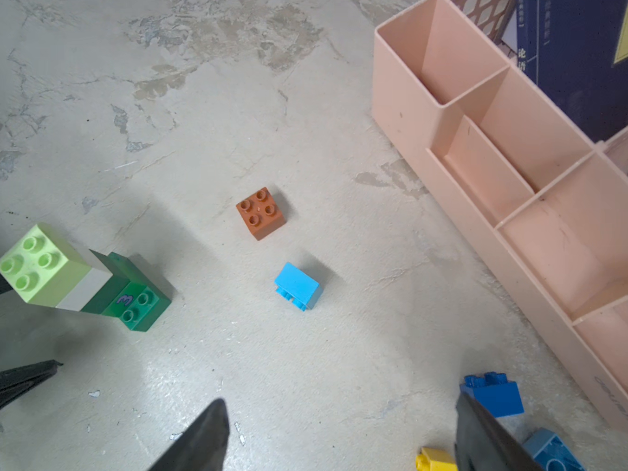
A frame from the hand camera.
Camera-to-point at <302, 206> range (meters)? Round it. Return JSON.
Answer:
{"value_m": 0.30}
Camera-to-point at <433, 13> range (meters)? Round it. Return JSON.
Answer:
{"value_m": 0.25}
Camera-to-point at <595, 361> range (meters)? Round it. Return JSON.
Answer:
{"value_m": 0.19}
